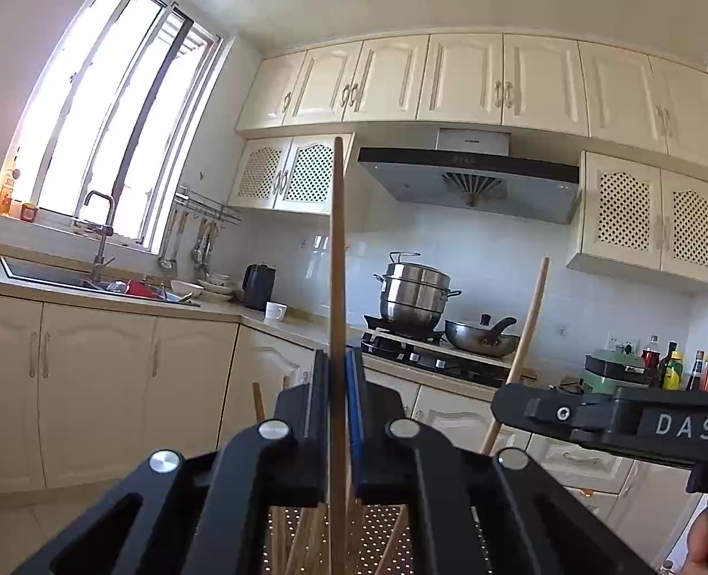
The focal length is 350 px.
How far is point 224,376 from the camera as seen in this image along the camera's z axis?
53.73 inches

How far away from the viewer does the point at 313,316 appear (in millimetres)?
1870

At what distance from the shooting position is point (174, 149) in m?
1.572

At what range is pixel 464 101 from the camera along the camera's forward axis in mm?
1237

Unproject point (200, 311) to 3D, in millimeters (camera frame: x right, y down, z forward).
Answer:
(-558, 92, 1204)

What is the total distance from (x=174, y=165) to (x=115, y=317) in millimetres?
1020

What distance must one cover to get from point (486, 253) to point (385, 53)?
1070mm

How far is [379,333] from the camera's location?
4.222 feet

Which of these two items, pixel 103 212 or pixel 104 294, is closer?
pixel 104 294

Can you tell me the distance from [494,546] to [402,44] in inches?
71.12

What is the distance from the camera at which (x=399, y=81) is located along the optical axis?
54.07 inches

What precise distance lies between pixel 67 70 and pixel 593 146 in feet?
7.199

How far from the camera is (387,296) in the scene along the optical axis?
4.519 ft

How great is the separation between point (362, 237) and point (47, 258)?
4.930ft

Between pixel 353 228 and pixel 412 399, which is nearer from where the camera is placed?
pixel 412 399

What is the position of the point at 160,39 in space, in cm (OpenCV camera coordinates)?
(-99.3, -128.9, 129.2)

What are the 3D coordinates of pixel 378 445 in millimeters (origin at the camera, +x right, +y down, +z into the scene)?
(6, 39, 80)

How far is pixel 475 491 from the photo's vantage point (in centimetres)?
7.1

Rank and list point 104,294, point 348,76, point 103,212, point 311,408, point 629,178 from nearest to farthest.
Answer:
point 311,408 → point 104,294 → point 629,178 → point 103,212 → point 348,76

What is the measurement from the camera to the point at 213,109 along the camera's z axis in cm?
162.8

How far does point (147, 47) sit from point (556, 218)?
2.122 m

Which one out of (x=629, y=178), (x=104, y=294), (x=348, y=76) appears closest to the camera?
(x=104, y=294)
